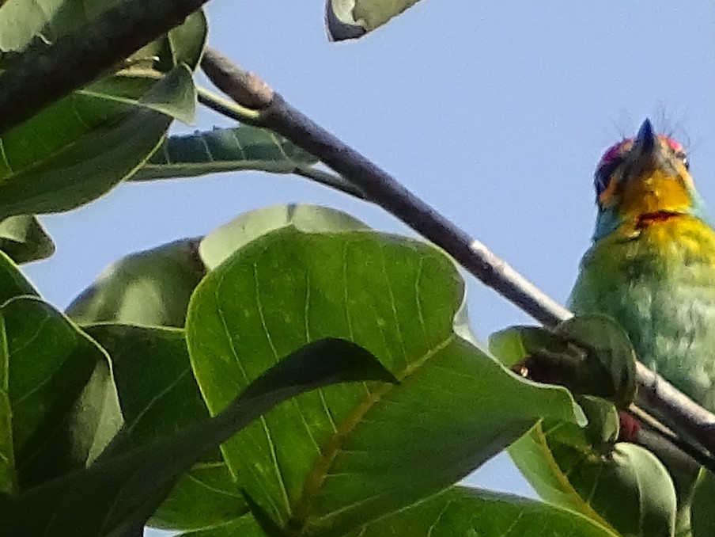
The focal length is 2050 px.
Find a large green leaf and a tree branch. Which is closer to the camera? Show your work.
Large green leaf: pixel (354, 423), depth ≈ 54.5 cm
Tree branch: pixel (440, 234), depth ≈ 71.8 cm
Comparison: 54.5 < 71.8
Closer to the camera: large green leaf
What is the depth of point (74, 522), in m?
0.514
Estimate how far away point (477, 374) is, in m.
0.531
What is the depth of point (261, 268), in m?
0.535
